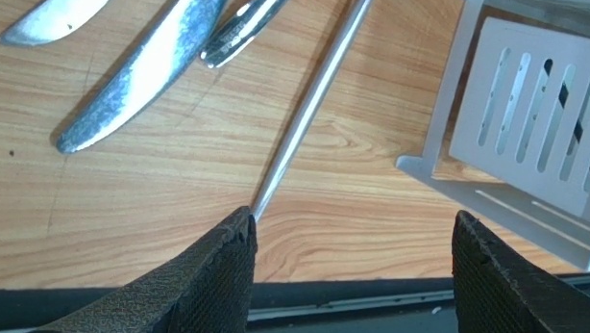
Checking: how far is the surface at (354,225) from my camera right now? around 35.2 centimetres
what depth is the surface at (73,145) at around 25.9 centimetres
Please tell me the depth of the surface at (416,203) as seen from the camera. around 37.1 centimetres
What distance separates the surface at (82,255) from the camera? around 28.1 centimetres
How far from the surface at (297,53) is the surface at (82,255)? around 13.2 centimetres
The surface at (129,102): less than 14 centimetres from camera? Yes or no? no
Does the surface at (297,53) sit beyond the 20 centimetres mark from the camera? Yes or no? yes
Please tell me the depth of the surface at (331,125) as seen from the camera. around 32.1 centimetres
